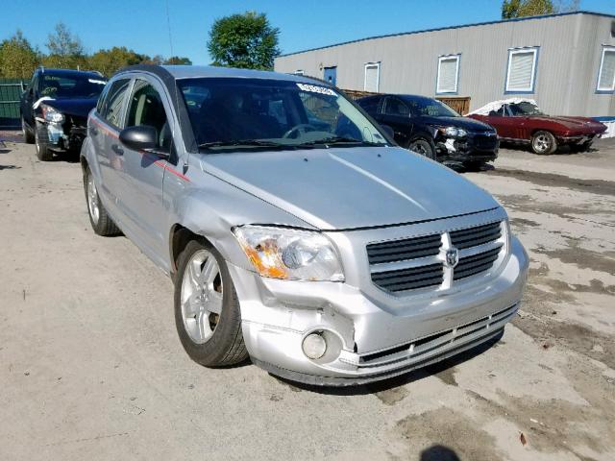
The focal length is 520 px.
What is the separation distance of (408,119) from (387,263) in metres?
9.51

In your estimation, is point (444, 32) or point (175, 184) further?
point (444, 32)

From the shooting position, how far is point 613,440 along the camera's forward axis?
2525 mm

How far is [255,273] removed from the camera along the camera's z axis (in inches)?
96.7

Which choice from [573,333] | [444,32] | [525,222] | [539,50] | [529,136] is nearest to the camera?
[573,333]

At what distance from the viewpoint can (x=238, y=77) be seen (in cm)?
395

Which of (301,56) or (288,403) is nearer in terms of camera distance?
(288,403)

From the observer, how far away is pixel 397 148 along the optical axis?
388 cm

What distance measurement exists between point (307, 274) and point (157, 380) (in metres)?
1.16

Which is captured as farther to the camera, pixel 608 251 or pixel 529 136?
pixel 529 136

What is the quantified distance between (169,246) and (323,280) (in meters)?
1.32

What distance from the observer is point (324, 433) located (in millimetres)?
2514

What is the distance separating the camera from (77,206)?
701 cm

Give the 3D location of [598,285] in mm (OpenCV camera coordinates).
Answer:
(2555, 486, 4598)

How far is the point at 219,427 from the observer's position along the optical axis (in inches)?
99.4

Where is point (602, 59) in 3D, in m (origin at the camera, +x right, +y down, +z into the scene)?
(11.24, -6.54, 19.95)

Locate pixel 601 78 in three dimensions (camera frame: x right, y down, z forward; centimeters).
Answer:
(1138, -590, 2027)

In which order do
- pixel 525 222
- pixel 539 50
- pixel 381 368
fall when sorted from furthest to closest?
pixel 539 50 → pixel 525 222 → pixel 381 368

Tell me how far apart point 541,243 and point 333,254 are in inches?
168

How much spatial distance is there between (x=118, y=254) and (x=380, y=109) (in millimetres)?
8596

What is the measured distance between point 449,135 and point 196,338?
8820 mm

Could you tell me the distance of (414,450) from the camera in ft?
7.88

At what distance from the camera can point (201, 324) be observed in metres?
3.02
